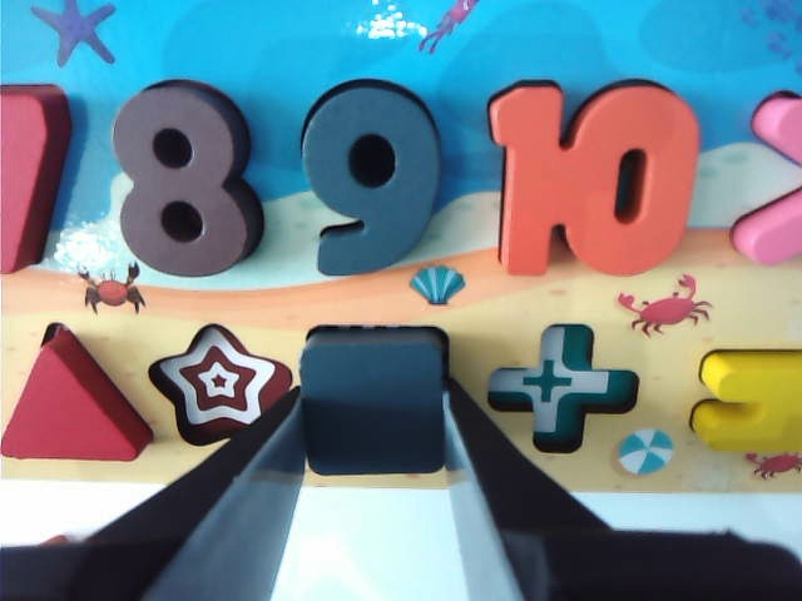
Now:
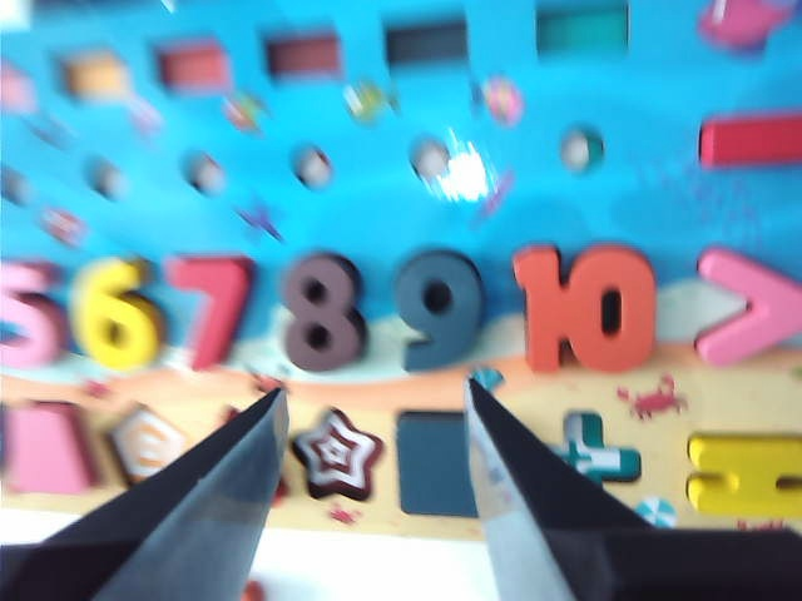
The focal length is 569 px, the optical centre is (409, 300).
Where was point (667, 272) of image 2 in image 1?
[711, 126]
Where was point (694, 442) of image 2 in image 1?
[713, 362]
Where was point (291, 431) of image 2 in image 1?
[152, 357]
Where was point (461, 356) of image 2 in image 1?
[407, 252]
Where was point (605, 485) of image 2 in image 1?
[587, 417]
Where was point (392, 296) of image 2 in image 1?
[299, 157]
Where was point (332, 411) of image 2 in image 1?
[212, 328]
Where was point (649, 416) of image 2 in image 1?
[657, 329]
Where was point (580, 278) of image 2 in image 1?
[591, 135]
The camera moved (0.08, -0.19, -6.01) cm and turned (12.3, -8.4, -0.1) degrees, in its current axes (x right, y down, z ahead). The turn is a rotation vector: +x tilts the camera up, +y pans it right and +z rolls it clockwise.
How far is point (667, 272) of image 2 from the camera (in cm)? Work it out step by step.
Same point in image 1: (711, 126)
Lens distortion: small
With the camera's turn undone = (711, 126) rotated by (-12.3, 8.4, 0.1) degrees = (812, 244)
Parallax in x = 812 - 667 = 145 px
Pixels from centre = 812 - 409 = 403 px
Depth = (focal length * move right - pixels from centre * move ahead) / parallax = (569 * 0.08 - 403 * (-6.01)) / 145 = (45.52 - (-2422.03)) / 145 = 2467.55 / 145 = 17.0 cm
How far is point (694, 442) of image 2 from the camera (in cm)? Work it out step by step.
Same point in image 1: (713, 362)
Lens distortion: small
With the camera's turn undone = (713, 362) rotated by (-12.3, 8.4, 0.1) degrees = (850, 505)
Parallax in x = 850 - 694 = 156 px
Pixels from centre = 850 - 409 = 441 px
Depth = (focal length * move right - pixels from centre * move ahead) / parallax = (569 * 0.08 - 441 * (-6.01)) / 156 = (45.52 - (-2650.41)) / 156 = 2695.93 / 156 = 17.3 cm
